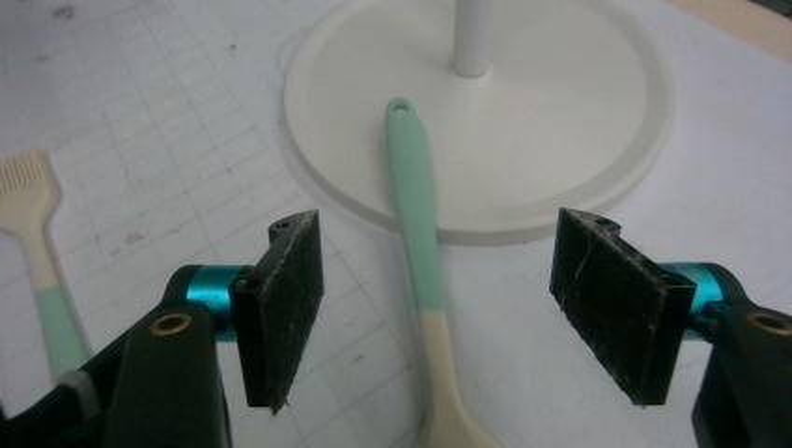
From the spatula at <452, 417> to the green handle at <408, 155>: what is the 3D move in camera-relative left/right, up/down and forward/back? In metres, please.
left 0.014 meters; up 0.098 meters; forward 0.040 meters
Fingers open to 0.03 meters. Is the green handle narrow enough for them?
yes
